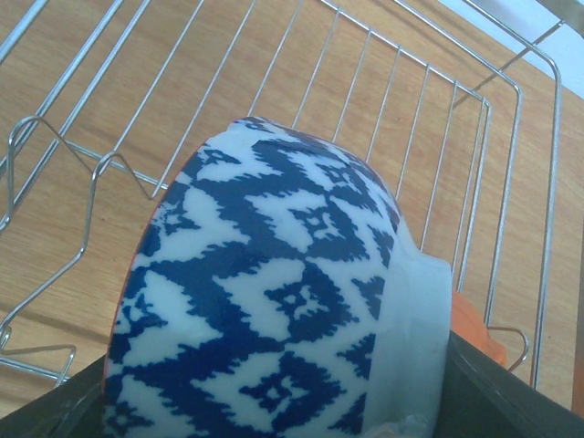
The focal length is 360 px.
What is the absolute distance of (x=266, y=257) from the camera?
0.206ft

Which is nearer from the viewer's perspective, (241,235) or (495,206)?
(241,235)

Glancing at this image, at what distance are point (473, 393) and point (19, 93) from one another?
0.270 metres

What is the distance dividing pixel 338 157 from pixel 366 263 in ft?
0.106

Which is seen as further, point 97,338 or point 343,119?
point 343,119

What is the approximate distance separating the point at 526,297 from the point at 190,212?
1.141 ft

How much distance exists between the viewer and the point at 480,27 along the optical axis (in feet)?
1.231

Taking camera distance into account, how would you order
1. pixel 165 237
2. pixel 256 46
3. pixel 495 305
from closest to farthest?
pixel 165 237
pixel 256 46
pixel 495 305

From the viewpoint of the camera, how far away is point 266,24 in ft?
0.938

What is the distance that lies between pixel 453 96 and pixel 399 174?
0.350 ft

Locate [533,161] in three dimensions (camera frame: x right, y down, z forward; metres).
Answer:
(0.247, -0.055, 0.359)

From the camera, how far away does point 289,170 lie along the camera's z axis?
0.245ft

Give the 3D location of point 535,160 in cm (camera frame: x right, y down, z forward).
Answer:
(24.9, -5.7, 36.0)

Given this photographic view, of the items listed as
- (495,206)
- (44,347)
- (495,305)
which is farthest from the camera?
(495,206)

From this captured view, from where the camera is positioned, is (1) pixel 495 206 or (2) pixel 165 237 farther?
(1) pixel 495 206

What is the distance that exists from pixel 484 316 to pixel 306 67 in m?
0.252

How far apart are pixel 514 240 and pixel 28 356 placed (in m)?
0.376

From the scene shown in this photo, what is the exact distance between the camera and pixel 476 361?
7.1 centimetres

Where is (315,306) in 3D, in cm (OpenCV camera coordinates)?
(0.4, 1.5, 6.2)

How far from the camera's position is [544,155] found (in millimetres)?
367

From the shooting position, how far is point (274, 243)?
6.4cm

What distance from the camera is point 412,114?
0.318 metres

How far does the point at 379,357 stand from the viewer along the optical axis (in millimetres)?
65
